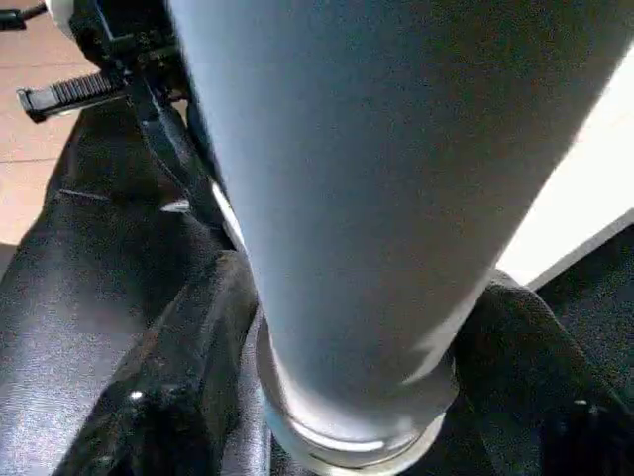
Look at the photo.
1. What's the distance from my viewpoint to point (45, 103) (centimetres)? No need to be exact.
18 centimetres
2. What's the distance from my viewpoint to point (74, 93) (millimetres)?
183 millimetres
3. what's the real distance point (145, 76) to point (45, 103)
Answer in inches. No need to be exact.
2 inches
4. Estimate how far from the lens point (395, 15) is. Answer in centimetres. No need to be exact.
3 centimetres
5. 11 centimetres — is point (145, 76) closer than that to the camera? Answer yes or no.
no
